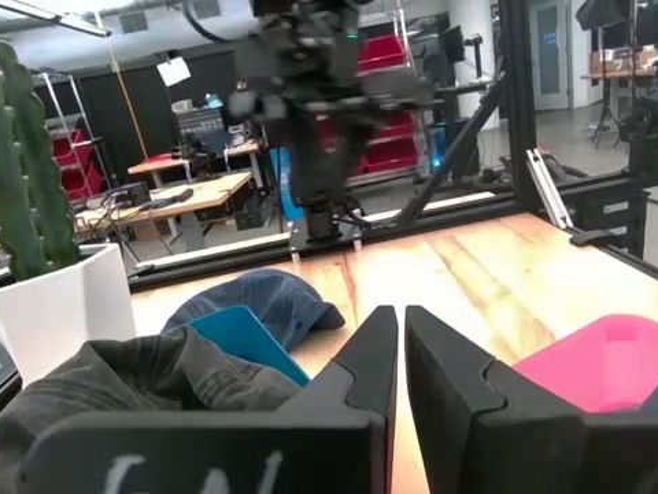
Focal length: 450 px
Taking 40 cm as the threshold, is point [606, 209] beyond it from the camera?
yes

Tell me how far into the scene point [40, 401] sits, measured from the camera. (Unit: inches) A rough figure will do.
9 in

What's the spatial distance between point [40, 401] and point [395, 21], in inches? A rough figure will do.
182 in

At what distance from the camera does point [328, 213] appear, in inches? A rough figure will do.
30 in

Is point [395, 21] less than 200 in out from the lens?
yes

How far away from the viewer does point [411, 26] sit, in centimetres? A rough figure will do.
416 cm

